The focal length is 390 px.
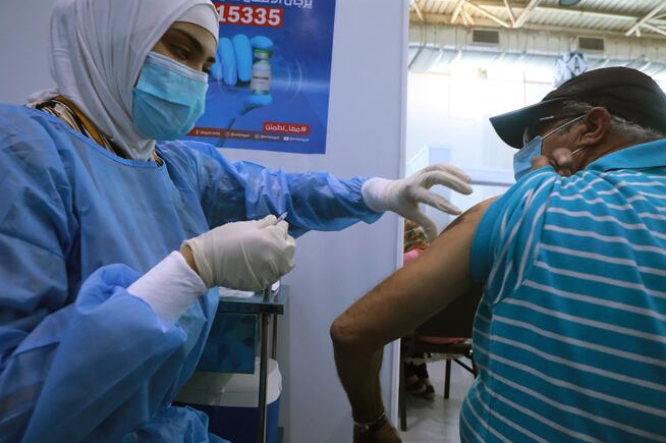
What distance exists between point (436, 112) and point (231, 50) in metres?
5.21

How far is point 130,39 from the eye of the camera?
2.57 ft

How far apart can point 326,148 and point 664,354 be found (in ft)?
4.31

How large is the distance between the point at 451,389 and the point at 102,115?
301 cm

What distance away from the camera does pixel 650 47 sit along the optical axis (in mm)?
4848

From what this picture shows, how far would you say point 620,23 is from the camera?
5306 millimetres

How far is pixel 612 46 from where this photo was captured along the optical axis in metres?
4.84

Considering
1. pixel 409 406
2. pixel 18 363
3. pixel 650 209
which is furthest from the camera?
pixel 409 406

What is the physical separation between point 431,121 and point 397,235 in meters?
5.13

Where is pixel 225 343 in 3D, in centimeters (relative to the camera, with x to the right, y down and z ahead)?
(-29, 33, 104)

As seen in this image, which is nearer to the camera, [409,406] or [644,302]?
[644,302]

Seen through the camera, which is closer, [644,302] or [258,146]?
[644,302]

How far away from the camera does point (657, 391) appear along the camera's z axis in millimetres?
489

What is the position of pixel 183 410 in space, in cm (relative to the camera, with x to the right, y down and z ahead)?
(-32, 41, 82)

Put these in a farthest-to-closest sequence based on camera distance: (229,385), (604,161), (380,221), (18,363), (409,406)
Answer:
(409,406), (380,221), (229,385), (604,161), (18,363)

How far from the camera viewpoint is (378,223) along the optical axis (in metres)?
1.61

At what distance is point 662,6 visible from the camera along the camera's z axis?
15.7 feet

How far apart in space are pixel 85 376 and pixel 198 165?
700 millimetres

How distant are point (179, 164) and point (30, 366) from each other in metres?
0.63

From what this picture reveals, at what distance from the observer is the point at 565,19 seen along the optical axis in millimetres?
5248

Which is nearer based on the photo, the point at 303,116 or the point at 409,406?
the point at 303,116

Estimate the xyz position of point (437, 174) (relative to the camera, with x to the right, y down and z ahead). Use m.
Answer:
(0.28, -0.12, 1.05)

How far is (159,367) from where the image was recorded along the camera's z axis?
58cm
